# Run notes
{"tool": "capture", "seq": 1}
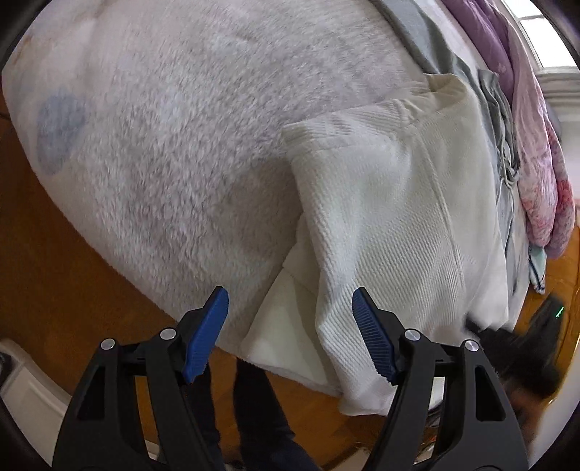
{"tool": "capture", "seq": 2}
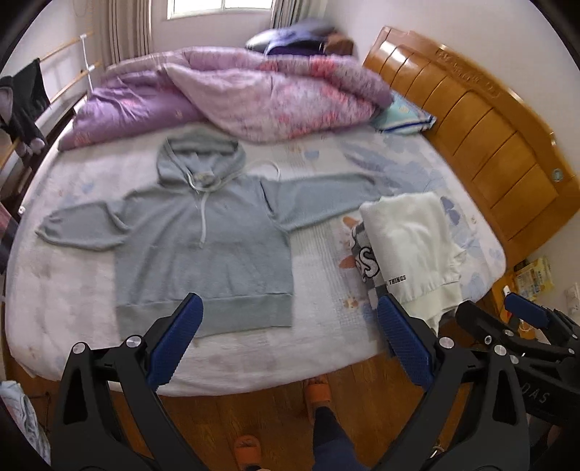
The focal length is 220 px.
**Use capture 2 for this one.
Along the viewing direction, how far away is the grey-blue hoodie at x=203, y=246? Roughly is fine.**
19 in.

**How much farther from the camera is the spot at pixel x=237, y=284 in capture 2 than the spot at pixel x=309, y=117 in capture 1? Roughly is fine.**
12 in.

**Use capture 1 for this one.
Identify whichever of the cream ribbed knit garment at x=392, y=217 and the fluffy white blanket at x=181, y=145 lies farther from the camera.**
The cream ribbed knit garment.

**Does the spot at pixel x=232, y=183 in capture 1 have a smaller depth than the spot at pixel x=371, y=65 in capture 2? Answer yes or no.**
Yes.

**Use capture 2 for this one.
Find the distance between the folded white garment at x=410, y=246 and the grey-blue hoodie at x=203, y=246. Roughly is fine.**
18 in.

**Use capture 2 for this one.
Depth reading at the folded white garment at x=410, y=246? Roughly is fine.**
16 in.

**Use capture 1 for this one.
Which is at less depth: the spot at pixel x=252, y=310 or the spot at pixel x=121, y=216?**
The spot at pixel x=121, y=216.

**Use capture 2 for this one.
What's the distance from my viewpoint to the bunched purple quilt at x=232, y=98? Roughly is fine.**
28 in.

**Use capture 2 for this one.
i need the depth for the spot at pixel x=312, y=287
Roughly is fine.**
19 in.

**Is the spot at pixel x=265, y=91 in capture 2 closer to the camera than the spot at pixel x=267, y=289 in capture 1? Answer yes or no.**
No.

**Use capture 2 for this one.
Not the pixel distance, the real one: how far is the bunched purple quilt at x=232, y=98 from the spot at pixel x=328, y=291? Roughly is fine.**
30 in.

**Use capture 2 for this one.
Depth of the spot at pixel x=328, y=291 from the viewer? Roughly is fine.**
19 in.

